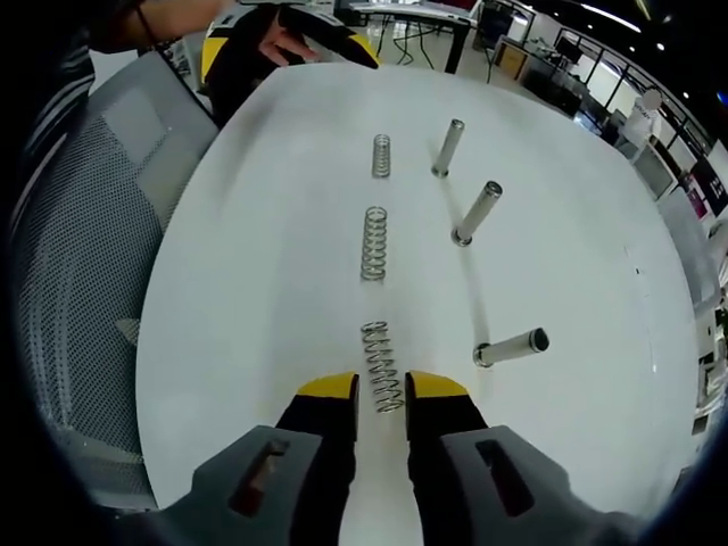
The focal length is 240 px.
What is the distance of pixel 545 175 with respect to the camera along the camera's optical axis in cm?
24.4

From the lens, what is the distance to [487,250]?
0.18 meters

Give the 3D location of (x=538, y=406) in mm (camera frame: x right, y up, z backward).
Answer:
(119, -99, -122)

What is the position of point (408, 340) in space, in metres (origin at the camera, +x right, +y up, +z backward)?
(0.022, -0.043, -0.140)

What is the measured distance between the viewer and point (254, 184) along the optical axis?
18.8 cm

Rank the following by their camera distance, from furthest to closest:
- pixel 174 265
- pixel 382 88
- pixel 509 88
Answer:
pixel 509 88
pixel 382 88
pixel 174 265

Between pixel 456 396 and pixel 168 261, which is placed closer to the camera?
pixel 456 396

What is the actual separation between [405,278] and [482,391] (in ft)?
0.30

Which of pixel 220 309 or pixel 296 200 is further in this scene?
pixel 296 200

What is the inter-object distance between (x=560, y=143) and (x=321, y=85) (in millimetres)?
451

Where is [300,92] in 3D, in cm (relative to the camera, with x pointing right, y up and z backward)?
(-11.0, 27.0, -28.4)

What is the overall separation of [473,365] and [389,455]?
0.08 metres

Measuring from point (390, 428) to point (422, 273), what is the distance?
102mm

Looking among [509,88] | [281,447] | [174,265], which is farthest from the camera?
[509,88]

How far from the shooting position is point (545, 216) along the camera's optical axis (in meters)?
0.20

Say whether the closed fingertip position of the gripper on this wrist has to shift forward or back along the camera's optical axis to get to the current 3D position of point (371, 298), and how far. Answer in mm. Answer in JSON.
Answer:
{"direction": "forward", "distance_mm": 25}

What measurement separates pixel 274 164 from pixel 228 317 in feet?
0.48

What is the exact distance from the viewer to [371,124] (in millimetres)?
243

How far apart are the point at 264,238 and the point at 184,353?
10.4 centimetres

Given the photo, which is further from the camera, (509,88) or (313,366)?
(509,88)

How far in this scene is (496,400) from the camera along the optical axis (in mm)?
124

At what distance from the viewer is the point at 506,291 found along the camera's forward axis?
6.33 inches

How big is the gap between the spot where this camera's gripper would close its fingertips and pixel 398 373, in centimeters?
1.2

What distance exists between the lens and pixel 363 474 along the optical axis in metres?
0.10

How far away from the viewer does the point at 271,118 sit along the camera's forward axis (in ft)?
0.80

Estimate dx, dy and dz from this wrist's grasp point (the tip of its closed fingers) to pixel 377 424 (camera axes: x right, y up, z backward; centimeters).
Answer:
(-0.2, -2.6, 1.0)

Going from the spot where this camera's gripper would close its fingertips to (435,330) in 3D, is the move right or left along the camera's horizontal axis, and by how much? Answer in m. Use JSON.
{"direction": "right", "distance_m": 0.035}
